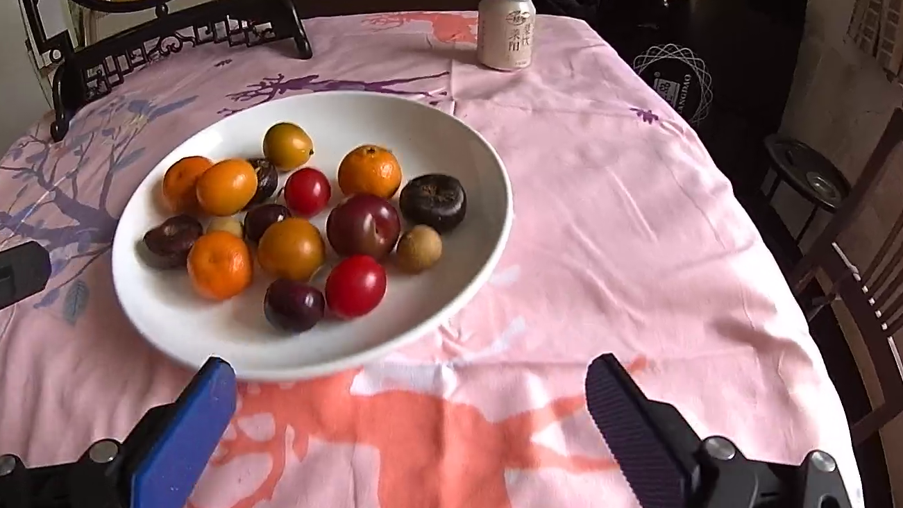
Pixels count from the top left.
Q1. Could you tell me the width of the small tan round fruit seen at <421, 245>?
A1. approximately 2.4 centimeters

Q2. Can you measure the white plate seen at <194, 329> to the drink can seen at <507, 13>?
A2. approximately 41.8 centimeters

